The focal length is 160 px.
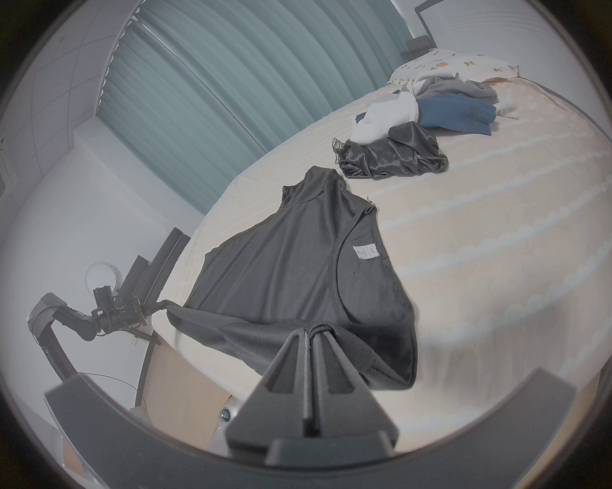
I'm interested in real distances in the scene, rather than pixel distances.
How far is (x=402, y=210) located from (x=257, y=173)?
94.3cm

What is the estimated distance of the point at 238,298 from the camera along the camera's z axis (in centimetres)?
30.0

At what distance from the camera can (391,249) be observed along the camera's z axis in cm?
19.7

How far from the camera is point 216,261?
48.6 centimetres

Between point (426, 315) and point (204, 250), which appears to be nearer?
point (426, 315)

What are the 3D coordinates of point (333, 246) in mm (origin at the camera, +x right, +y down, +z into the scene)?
(41, 3, 244)

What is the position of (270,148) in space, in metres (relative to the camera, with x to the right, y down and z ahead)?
(-0.372, -1.009, 1.577)

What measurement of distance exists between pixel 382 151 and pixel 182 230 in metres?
2.812

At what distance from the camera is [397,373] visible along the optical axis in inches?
4.21

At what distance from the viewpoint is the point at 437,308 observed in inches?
5.08

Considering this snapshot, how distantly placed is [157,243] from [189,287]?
2142 millimetres

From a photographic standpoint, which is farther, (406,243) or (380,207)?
(380,207)

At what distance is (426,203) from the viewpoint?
0.656ft

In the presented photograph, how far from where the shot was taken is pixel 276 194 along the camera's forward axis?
0.537m

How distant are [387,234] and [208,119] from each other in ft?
6.591

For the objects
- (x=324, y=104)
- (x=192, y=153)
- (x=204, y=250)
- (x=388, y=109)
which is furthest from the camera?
(x=192, y=153)

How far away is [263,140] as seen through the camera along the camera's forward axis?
4.937 feet

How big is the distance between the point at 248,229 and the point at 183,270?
56.9 centimetres

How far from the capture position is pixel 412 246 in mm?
182

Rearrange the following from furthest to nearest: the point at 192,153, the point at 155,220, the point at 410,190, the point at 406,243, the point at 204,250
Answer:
the point at 155,220 > the point at 192,153 > the point at 204,250 > the point at 410,190 > the point at 406,243

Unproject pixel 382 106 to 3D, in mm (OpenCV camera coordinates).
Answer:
(170, -307, 280)

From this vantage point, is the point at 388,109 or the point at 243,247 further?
the point at 243,247

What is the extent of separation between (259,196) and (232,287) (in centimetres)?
40.5
